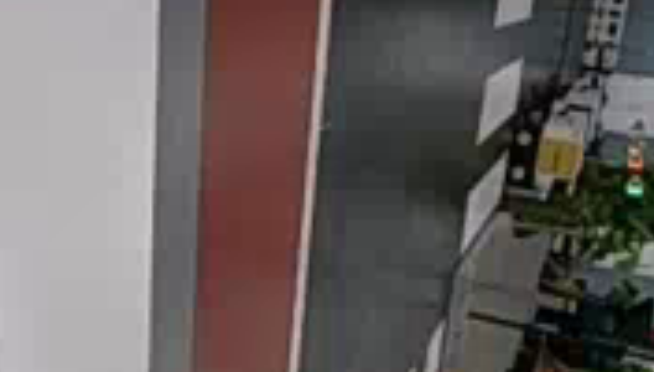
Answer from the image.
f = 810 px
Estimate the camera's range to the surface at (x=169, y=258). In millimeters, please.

2160

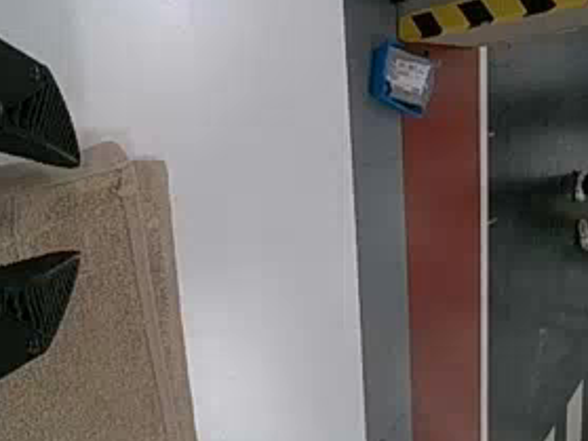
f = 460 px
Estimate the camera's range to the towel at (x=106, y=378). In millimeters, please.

240

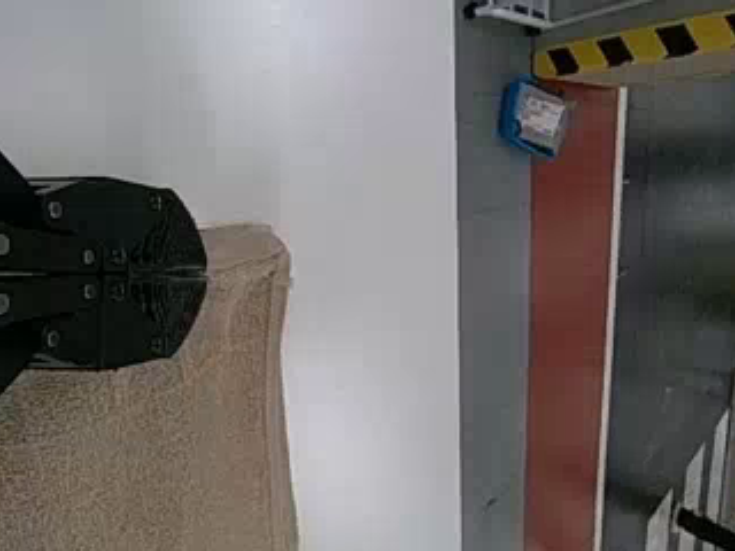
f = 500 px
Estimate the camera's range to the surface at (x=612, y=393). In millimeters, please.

2937

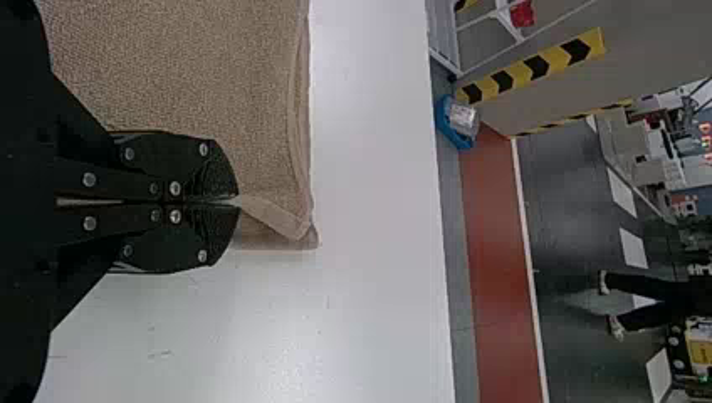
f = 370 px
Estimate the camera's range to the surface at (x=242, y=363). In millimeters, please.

212

